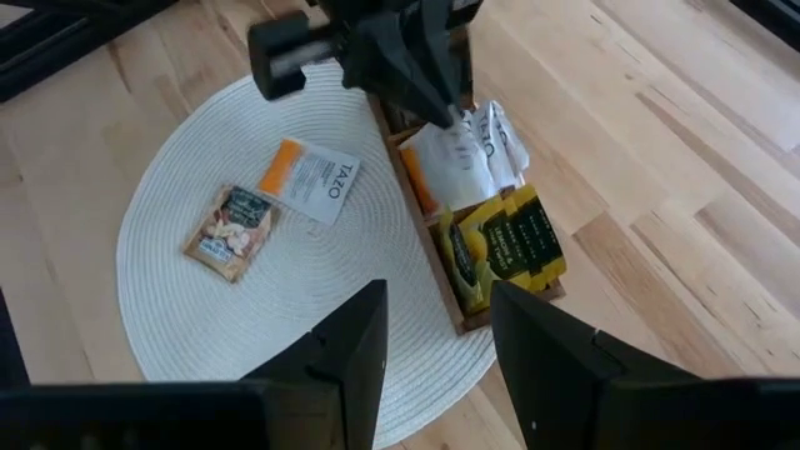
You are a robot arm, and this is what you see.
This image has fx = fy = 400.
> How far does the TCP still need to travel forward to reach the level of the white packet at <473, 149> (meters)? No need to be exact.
The white packet at <473, 149> is 0.19 m ahead.
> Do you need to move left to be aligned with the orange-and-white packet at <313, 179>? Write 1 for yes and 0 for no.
1
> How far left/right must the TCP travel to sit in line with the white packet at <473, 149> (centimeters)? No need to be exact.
4 cm right to line up with the white packet at <473, 149>.
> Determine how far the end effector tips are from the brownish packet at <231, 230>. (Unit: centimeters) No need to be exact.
About 30 cm.
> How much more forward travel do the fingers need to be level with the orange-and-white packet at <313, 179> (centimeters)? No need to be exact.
The orange-and-white packet at <313, 179> is 27 cm ahead.
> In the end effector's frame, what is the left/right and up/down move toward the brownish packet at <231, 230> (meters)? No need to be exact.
The sideways and vertical offset from the gripper's axis to the brownish packet at <231, 230> is 0.17 m left and 0.07 m down.
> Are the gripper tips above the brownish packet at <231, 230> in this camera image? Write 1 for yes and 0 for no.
0.
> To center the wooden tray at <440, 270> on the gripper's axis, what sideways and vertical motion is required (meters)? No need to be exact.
To center the wooden tray at <440, 270> on the tool axis, the gripper moves 0.02 m right and 0.08 m down.
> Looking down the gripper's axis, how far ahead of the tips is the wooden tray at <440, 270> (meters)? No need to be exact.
0.18 m.
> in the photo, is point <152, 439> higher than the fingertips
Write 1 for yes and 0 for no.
0.
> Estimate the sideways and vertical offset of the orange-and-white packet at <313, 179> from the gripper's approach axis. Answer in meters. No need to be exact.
The in-plane displacement from the gripper axis to the orange-and-white packet at <313, 179> amounts to 0.10 m left and 0.03 m down.
